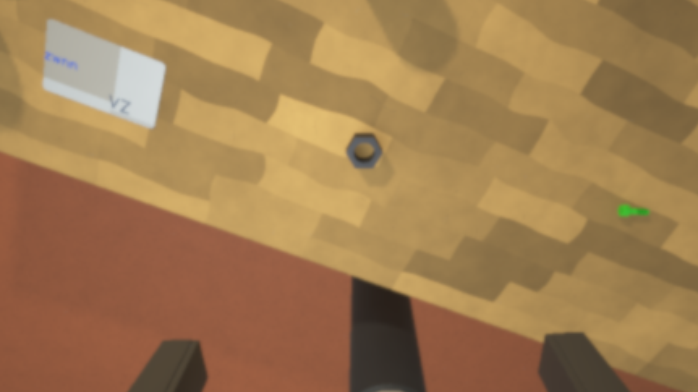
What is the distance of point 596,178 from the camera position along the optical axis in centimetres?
37.2

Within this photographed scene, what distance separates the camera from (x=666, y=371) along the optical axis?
461 millimetres

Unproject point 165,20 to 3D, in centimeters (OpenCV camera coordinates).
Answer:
(-13.3, -12.6, 32.8)

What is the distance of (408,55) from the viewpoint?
0.335 metres

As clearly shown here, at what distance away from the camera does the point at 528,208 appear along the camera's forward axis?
38.5 centimetres

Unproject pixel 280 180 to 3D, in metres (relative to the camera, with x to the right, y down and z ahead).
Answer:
(-0.058, -0.012, 0.378)

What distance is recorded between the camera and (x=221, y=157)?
37.1 centimetres

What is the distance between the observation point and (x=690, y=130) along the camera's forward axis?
0.354 meters

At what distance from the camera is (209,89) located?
34.8 centimetres

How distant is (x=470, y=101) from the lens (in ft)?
1.142

